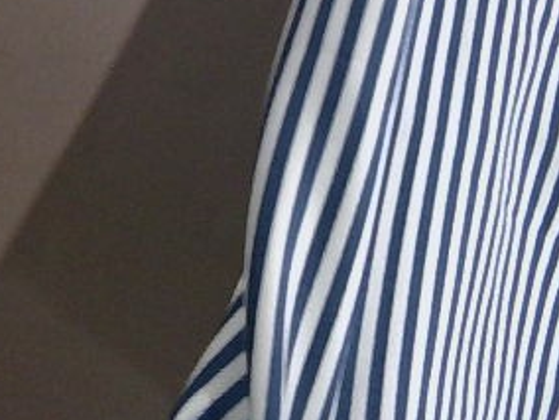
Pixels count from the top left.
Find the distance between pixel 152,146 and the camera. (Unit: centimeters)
About 23.9 cm from the camera.

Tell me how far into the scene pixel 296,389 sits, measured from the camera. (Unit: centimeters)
It's roughly 19.1 cm from the lens.

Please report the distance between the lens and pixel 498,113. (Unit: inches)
9.0 in from the camera.

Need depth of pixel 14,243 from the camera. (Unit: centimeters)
23.3 cm or so.

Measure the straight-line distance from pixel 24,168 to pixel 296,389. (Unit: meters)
That's roughly 0.093 m.

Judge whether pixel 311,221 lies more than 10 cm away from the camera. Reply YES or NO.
YES

